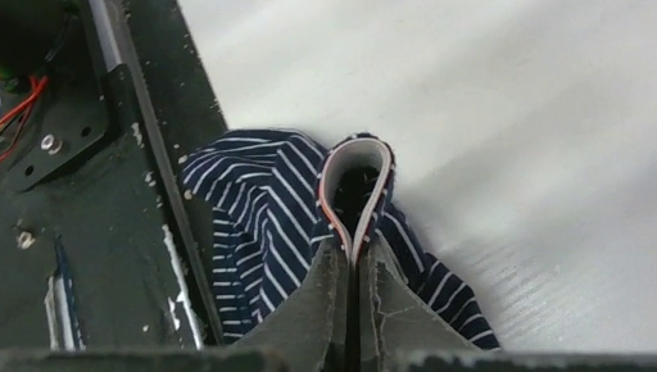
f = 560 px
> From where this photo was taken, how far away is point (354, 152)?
13.5 centimetres.
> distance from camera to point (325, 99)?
26.2 centimetres.
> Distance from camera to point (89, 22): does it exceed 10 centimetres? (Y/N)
Y.
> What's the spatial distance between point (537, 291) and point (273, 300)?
10.6 centimetres.
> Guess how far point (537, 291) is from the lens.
19.2 centimetres.
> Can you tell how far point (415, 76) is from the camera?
24.6 centimetres.
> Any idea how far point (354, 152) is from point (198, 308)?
14.5 centimetres.
